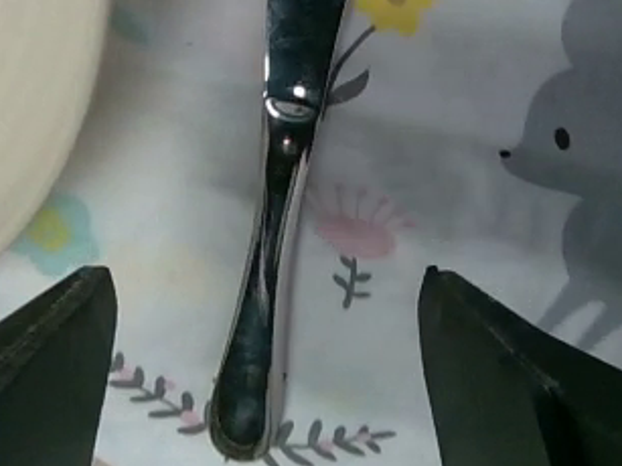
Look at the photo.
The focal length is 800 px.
### Say the depth of the spot at pixel 379,118. Round it.
16 centimeters.

### Locate a knife with one point. Answer 'None' if you can't see it.
304,37

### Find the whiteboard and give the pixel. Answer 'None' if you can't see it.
None

